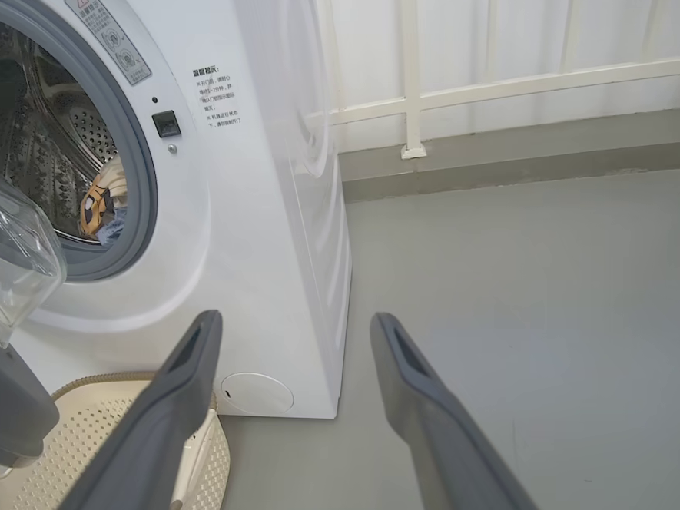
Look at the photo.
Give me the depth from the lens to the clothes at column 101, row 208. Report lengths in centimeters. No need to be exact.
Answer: approx. 43 cm
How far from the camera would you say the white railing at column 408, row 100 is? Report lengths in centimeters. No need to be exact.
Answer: approx. 97 cm
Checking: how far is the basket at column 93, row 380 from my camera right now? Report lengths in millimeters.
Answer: approx. 486 mm
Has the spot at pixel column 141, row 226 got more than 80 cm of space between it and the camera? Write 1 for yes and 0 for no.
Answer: 0
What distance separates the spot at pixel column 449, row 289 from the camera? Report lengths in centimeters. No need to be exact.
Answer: approx. 72 cm
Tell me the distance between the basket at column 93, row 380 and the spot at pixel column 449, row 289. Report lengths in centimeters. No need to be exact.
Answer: approx. 61 cm
